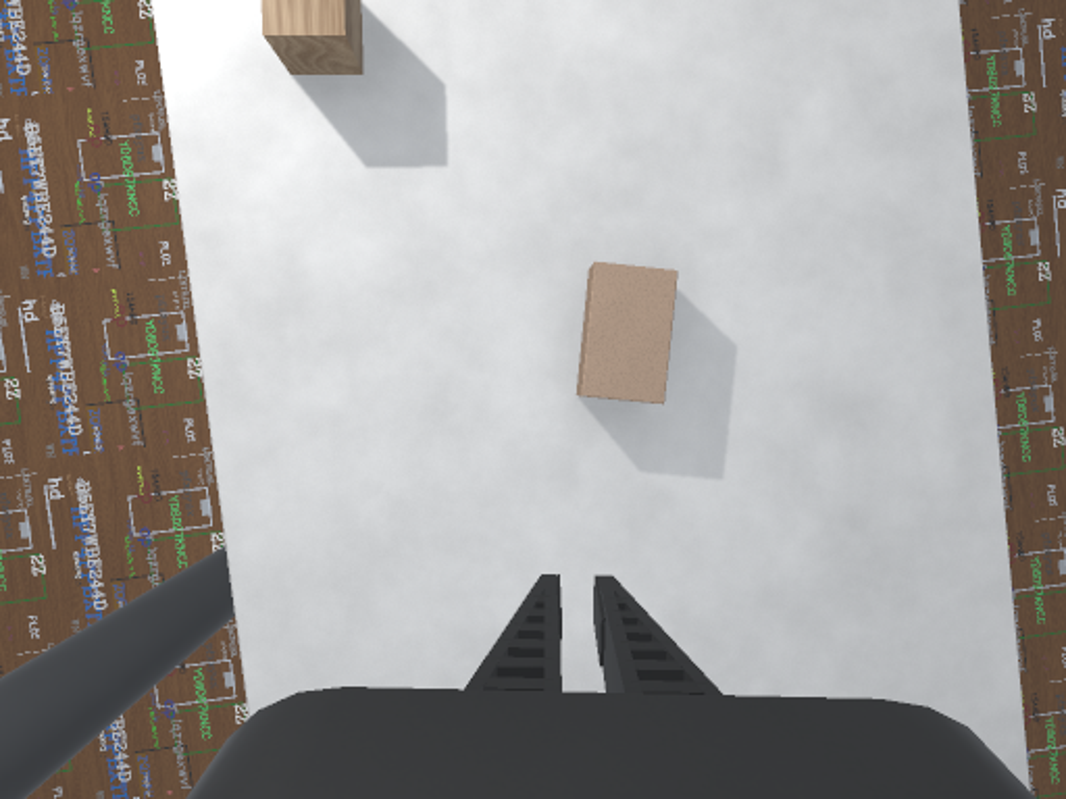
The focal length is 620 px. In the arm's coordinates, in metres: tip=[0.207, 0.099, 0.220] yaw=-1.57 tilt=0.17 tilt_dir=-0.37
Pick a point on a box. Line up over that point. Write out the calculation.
Box: pixel (627, 333)
Spot straight below the gripper: (536, 475)
Gap right in the image ≈ 0.051 m
Gap up in the image ≈ 0.089 m
Image right, in the arm's axes = (cos(yaw), sin(yaw)) = (cos(-1.57), sin(-1.57)) = (0.001, -1.000)
Image up, in the arm's axes = (-sin(yaw), cos(yaw)) = (1.000, 0.001)
Move = gap right * image right + gap up * image up = 0.051 * (0.001, -1.000) + 0.089 * (1.000, 0.001) = (0.089, -0.051) m
Target = tip + move = (0.207, 0.099) + (0.089, -0.051) = (0.296, 0.048) m
Length of the move = sqrt(0.089^2 + (-0.051)^2) = 0.103 m
Lined up already (within 0.02 m)? 0.103 >= 0.02, so no
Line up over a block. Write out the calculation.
Block: pixel (315, 36)
Spot straight below the gripper: (536, 475)
Gap right in the image ≈ -0.127 m
Gap up in the image ≈ 0.246 m
Image right, in the arm's axes = (cos(yaw), sin(yaw)) = (cos(-1.57), sin(-1.57)) = (0.001, -1.000)
Image up, in the arm's axes = (-sin(yaw), cos(yaw)) = (1.000, 0.001)
Move = gap right * image right + gap up * image up = -0.127 * (0.001, -1.000) + 0.246 * (1.000, 0.001) = (0.246, 0.127) m
Target = tip + move = (0.207, 0.099) + (0.246, 0.127) = (0.453, 0.226) m
Length of the move = sqrt(0.246^2 + 0.127^2) = 0.277 m
Lined up already (within 0.02 m)? 0.277 >= 0.02, so no
